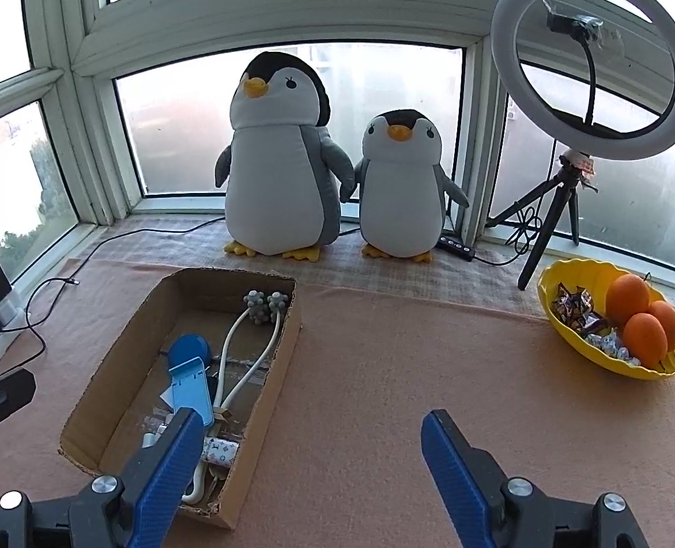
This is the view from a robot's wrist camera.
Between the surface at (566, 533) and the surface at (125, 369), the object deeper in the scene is the surface at (125, 369).
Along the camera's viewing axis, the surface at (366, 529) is 23.1cm out.
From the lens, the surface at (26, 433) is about 26.9cm away.
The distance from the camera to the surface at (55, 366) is 35.4cm.
